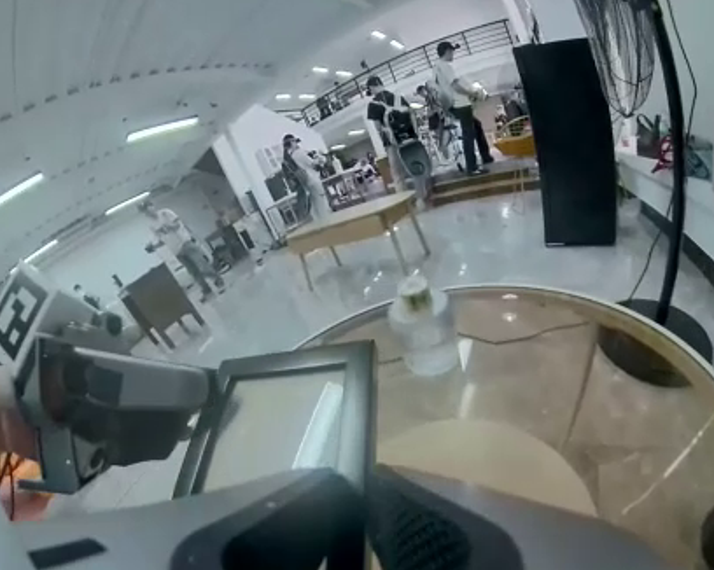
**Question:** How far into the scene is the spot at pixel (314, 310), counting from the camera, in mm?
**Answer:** about 1714 millimeters

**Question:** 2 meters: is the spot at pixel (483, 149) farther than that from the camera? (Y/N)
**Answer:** Y

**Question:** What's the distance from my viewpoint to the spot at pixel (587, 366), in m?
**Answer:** about 0.292 meters

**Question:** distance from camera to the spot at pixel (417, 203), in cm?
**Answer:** about 329.1 centimeters

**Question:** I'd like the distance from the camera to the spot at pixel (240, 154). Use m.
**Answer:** about 4.807 meters

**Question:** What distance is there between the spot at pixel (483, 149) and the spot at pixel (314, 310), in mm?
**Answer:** about 3202 millimeters

